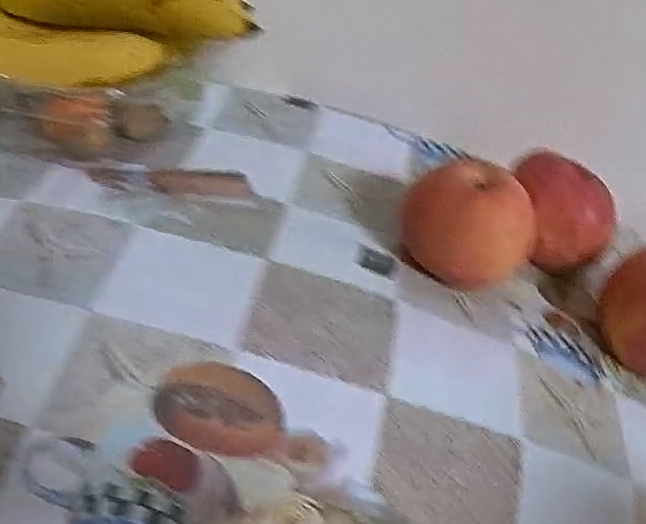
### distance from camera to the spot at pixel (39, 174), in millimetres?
318 millimetres

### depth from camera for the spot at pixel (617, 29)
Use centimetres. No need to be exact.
37 centimetres

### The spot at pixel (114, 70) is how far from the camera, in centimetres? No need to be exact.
32 centimetres

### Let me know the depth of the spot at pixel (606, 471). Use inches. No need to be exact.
10 inches

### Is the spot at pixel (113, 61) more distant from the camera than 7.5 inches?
yes

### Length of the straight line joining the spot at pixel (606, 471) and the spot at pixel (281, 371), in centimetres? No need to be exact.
16 centimetres

